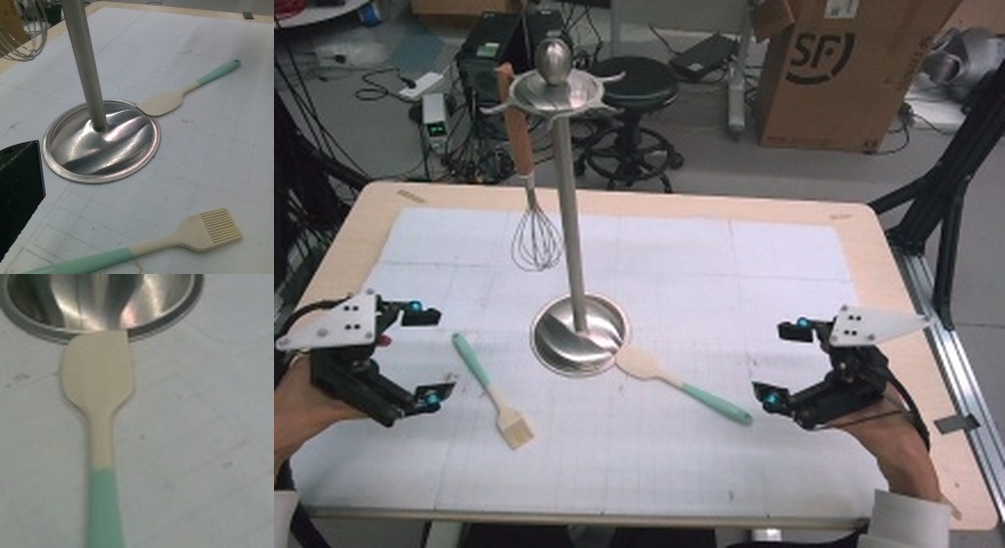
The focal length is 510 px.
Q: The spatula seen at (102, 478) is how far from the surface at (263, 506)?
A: 0.073 m
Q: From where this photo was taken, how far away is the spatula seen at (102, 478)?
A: 0.248 m
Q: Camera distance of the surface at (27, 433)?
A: 0.269 m
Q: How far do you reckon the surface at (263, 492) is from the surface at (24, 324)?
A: 0.178 m
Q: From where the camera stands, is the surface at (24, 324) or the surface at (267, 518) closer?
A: the surface at (267, 518)
